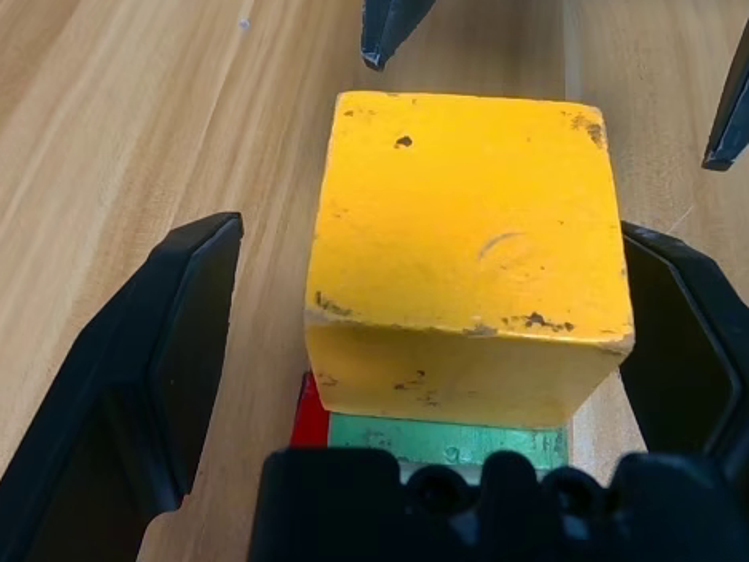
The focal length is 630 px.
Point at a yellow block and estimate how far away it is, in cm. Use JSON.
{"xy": [465, 251], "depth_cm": 8.3}
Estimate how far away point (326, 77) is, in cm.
26.4
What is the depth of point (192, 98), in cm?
25.9
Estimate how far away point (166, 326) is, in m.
0.087
